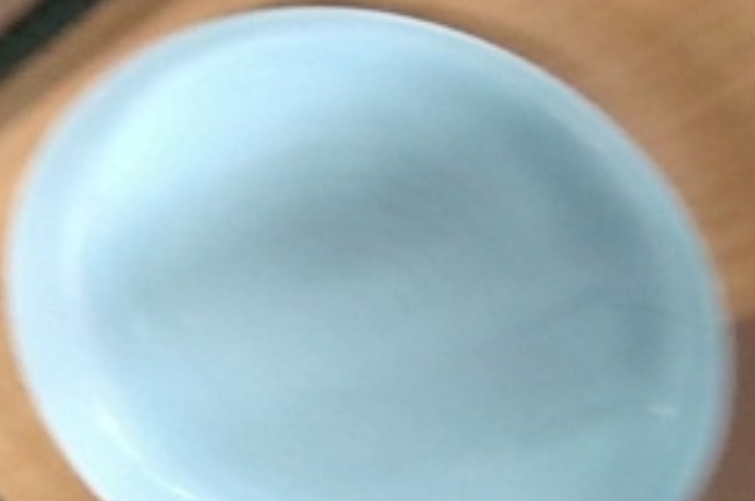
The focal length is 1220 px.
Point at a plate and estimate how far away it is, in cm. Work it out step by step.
Position in the image: (368, 317)
Endpoints: (36, 156), (700, 488)
Span in the image = √((700 - 36)² + (488 - 156)²) = 742 px
Actual span ≈ 18.1 cm
Distance = focal length · actual span / span in the image = 1220 · 18.1 / 742 = 29.8 cm
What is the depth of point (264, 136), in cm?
30.1
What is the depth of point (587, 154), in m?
0.28
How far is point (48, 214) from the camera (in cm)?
30.9
